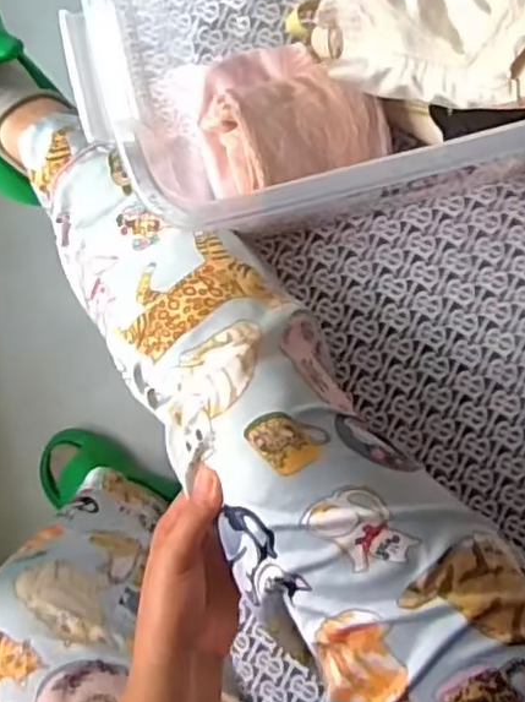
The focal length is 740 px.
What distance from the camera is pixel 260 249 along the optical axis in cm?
57.2

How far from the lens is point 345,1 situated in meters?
0.46

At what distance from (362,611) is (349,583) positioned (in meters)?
0.02

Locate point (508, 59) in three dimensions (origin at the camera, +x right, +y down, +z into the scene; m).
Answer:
(0.142, -0.169, 0.427)

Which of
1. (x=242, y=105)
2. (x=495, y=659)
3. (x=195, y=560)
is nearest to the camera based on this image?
(x=495, y=659)

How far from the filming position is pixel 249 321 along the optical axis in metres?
0.45

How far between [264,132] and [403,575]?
29.4 cm

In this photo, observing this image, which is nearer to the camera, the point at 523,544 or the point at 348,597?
the point at 348,597

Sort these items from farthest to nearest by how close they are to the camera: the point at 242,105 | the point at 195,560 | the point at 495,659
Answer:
the point at 242,105, the point at 195,560, the point at 495,659

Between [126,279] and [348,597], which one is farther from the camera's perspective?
[126,279]

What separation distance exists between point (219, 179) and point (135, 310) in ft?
0.39

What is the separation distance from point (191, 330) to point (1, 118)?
289mm

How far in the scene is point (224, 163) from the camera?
0.54m

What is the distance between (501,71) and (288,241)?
0.20m

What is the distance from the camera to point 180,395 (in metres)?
0.45

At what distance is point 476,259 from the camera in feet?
1.77

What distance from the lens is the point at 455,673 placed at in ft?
1.29

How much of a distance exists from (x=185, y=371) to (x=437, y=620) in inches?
7.87

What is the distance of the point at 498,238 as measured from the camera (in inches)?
21.19

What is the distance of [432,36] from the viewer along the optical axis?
45.0 centimetres

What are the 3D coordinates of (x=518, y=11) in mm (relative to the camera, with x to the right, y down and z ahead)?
(148, -196, 427)

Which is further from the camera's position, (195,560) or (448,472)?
(448,472)

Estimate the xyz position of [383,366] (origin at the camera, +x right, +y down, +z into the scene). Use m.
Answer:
(0.090, 0.012, 0.546)
